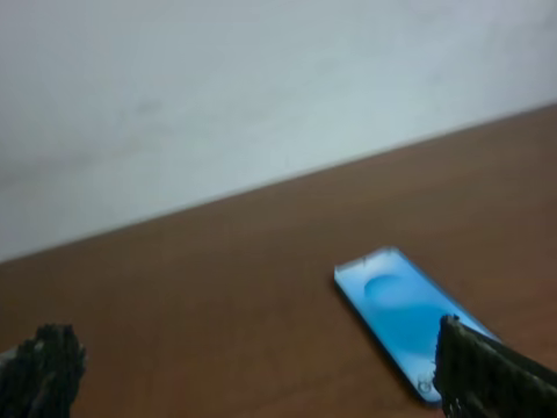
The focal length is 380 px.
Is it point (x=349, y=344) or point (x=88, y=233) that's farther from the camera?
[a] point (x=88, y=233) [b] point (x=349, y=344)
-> [a] point (x=88, y=233)
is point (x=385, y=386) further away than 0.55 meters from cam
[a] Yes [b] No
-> [b] No
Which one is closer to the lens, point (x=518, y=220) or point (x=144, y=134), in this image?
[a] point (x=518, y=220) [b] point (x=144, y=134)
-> [a] point (x=518, y=220)
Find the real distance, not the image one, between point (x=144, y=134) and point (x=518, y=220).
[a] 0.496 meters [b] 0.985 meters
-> [a] 0.496 meters
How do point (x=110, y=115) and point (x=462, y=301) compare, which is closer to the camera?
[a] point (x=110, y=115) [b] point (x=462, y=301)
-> [b] point (x=462, y=301)
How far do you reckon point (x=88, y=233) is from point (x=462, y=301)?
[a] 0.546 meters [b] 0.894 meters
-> [a] 0.546 meters
